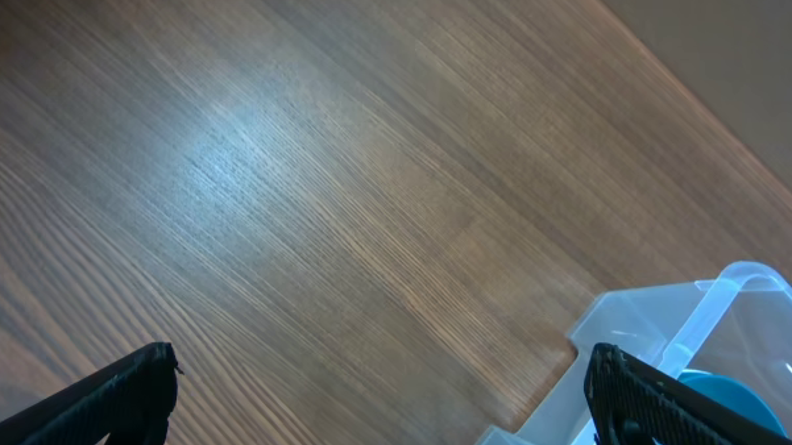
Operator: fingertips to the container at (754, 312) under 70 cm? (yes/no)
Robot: Yes.
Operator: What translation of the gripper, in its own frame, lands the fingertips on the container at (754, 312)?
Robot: 25.6 cm right, 11.8 cm down and 16.2 cm forward.
